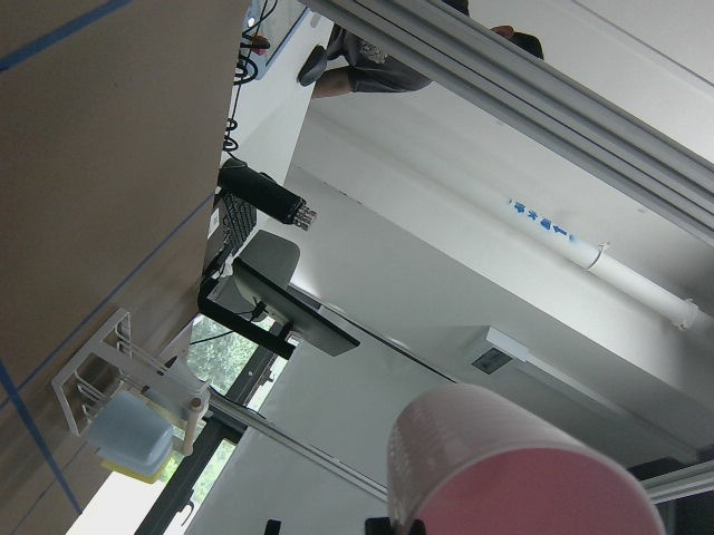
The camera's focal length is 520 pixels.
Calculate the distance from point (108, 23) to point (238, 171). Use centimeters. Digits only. 73.3
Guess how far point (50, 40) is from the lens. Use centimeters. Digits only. 34.9
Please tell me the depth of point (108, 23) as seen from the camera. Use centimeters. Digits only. 39.2
